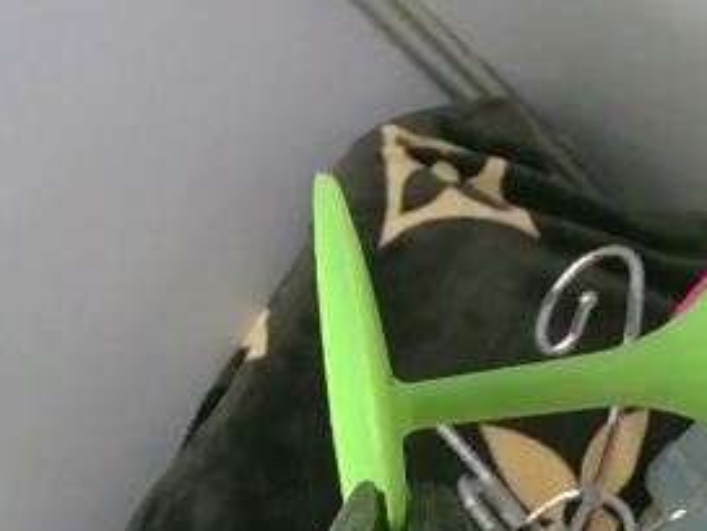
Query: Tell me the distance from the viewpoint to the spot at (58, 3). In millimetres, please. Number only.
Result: 757
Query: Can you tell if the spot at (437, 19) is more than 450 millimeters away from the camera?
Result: Yes
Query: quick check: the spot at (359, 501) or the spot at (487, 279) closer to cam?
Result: spot at (359, 501)
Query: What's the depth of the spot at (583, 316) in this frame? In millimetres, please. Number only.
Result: 671
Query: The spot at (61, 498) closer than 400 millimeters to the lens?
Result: No
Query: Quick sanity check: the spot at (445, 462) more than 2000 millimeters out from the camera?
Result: No
